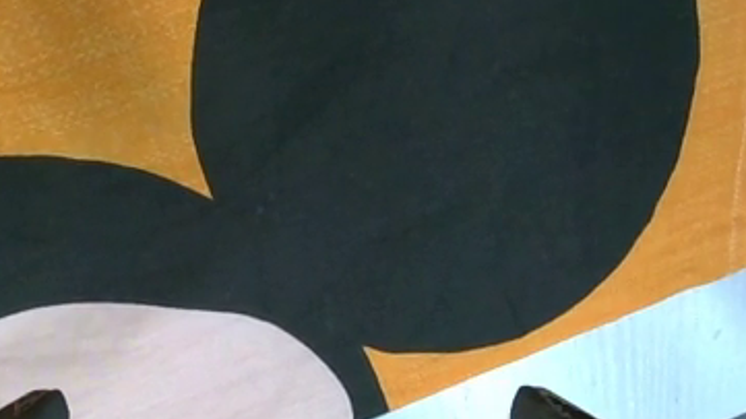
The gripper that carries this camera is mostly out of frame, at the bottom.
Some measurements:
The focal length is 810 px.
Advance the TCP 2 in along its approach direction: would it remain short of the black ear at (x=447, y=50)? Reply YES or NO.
YES.

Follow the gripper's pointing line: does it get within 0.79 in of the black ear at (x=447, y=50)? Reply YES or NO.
NO.

